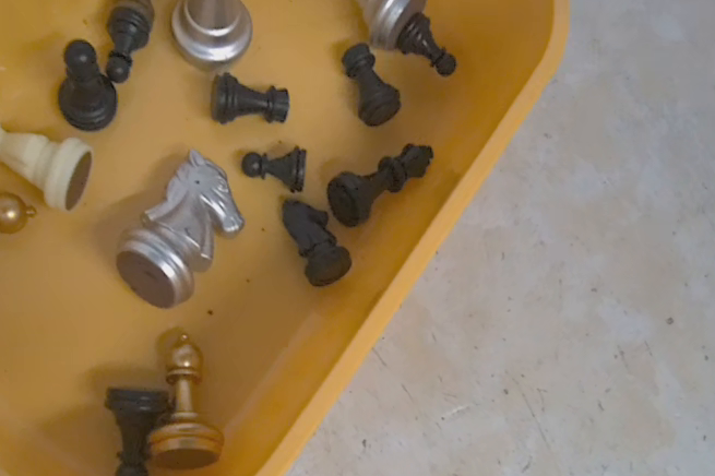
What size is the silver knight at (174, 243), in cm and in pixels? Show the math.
True span ≈ 5.2 cm
Edges: (137, 294), (225, 176)
Span in the image = sqrt((225 - 137)^2 + (294 - 176)^2) = 147 px
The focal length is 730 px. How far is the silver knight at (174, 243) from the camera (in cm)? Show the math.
Depth = focal length * true span / span in the image = 730 * 5.2 / 147 = 25.8 cm
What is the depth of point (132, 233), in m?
0.241
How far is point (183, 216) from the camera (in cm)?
25.1
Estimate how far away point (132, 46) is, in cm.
27.0
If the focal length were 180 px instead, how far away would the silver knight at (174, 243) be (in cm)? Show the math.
Depth = focal length * true span / span in the image = 180 * 5.2 / 147 = 6.4 cm
